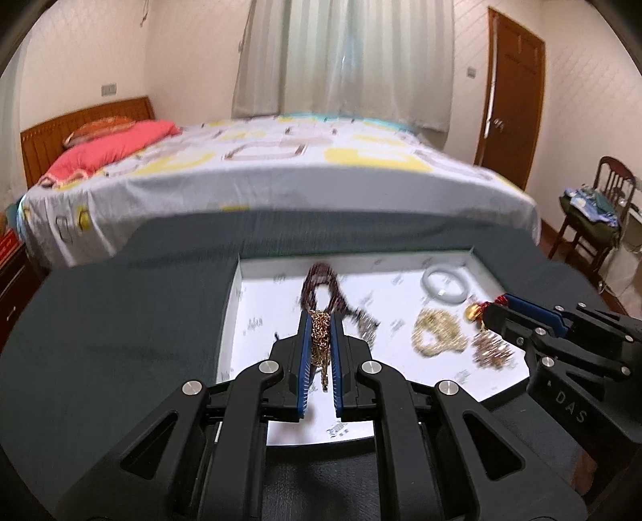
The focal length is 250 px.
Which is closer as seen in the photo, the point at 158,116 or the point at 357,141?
the point at 357,141

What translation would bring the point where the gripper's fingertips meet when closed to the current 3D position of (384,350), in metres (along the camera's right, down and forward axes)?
(0.061, 0.054, 0.092)

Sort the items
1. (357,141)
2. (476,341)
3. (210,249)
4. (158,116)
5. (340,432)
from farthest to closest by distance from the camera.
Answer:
(158,116)
(357,141)
(210,249)
(476,341)
(340,432)

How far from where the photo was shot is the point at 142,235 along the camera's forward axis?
0.411 meters

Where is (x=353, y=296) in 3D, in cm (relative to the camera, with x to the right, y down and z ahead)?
(3.7, 4.4, 28.1)

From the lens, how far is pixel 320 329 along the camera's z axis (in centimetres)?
12.9

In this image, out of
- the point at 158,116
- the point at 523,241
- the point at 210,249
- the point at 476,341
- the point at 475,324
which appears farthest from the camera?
the point at 158,116

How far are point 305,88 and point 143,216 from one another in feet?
4.913

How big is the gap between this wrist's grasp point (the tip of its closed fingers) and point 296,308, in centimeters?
13.7

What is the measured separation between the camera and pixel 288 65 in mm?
1331

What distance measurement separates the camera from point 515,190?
20.90 inches

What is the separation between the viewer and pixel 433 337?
23.4 centimetres

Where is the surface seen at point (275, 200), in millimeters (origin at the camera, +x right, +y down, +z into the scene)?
(-96, -123, 504)

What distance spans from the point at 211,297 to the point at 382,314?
0.197 meters

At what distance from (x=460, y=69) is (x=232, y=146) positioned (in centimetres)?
193.1

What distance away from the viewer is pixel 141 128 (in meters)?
0.983

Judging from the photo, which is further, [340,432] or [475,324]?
[475,324]

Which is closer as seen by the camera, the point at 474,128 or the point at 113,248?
the point at 113,248

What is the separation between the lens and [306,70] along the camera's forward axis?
136.9 cm

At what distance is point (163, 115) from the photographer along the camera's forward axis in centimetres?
152.0

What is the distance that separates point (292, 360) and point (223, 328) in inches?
5.74

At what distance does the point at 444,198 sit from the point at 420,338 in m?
0.390

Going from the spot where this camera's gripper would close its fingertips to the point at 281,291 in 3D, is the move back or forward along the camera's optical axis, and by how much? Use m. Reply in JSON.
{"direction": "forward", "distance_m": 0.153}

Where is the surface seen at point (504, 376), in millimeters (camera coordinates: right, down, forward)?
(191, 124, 184)

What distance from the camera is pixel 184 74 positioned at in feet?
4.396

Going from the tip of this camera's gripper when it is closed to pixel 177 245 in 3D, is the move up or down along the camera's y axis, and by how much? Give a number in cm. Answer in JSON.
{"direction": "up", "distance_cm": 5.8}

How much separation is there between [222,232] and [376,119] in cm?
162.8
